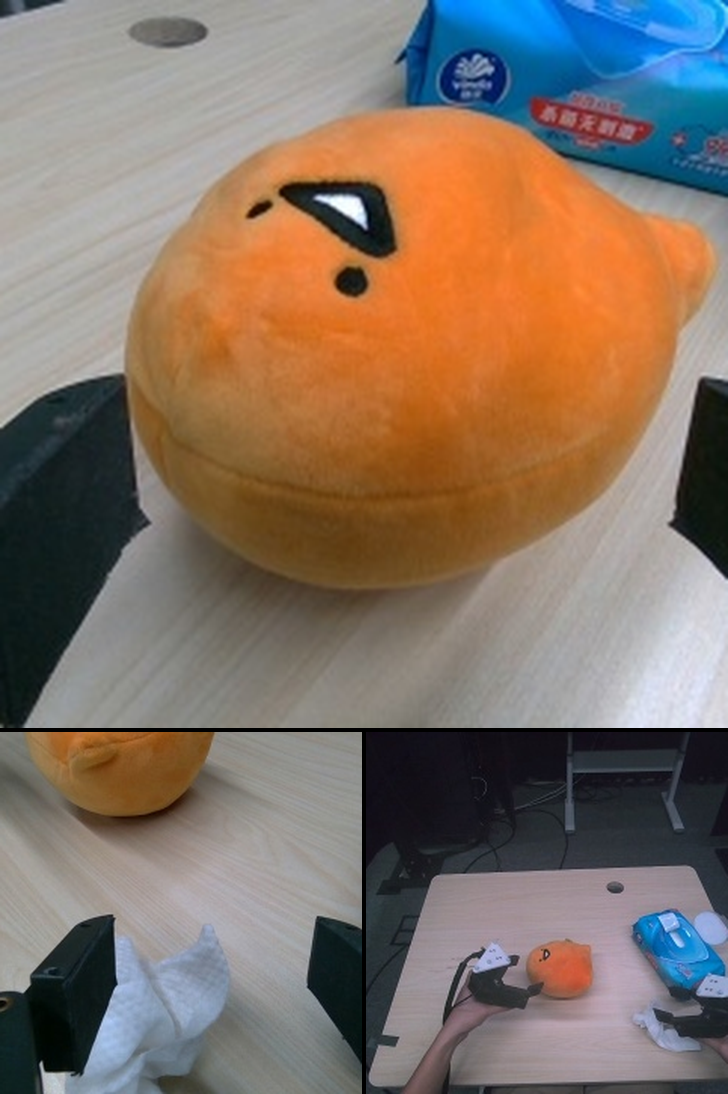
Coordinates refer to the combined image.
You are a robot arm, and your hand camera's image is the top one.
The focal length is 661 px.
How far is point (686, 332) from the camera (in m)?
0.267
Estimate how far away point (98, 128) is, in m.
0.337
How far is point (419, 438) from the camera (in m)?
0.117
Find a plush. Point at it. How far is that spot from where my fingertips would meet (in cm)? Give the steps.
Where the fingertips would meet: pixel (405, 407), depth ~ 11.4 cm
Plush: pixel (405, 350), depth ~ 11.6 cm
Forward = object depth - fingertip depth = 11.6 - 11.4 = 0.2 cm
Right of the fingertips ~ 0.0 cm
Down from the fingertips ~ -1.0 cm
Straight-line distance = sqrt(forward**2 + right**2 + down**2) = sqrt(0.2**2 + 0.0**2 + (-1.0)**2) = 1.0 cm
